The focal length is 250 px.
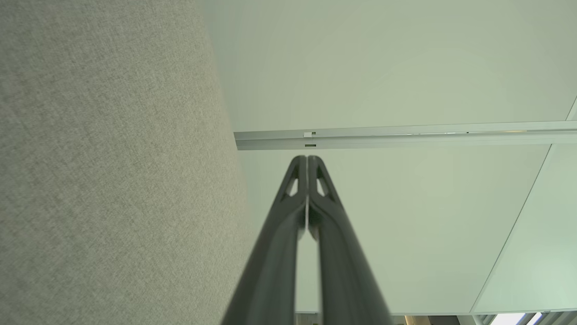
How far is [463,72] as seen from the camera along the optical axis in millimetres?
616

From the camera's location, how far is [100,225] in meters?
0.169

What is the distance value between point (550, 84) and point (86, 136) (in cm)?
96.0

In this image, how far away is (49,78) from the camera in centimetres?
13.4

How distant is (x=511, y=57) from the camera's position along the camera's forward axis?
22.85 inches

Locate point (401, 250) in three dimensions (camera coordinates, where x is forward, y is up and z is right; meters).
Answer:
(1.023, -0.359, 0.469)

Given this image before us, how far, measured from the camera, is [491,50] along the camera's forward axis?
1.892 feet

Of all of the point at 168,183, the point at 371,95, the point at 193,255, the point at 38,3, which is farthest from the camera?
the point at 371,95

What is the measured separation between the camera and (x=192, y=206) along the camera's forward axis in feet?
0.923

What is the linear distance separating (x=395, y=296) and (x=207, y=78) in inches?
51.28

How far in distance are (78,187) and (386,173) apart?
2.670 feet

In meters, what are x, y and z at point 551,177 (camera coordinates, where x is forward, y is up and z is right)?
(0.776, -0.052, 0.880)

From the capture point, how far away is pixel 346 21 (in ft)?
1.903

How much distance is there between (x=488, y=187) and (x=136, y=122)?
3.344 ft

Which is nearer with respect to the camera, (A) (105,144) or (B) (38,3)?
(B) (38,3)

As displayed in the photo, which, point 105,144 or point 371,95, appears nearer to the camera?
point 105,144

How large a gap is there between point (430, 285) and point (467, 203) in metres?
0.498

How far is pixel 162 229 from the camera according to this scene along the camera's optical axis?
9.13 inches

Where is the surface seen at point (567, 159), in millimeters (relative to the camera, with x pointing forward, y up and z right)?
(737, 6, 899)

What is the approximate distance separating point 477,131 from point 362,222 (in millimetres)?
488

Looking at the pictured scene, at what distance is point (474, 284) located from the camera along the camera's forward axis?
1118 millimetres

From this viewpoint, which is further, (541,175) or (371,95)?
(541,175)

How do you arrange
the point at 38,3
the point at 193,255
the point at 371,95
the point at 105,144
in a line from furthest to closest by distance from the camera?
the point at 371,95
the point at 193,255
the point at 105,144
the point at 38,3
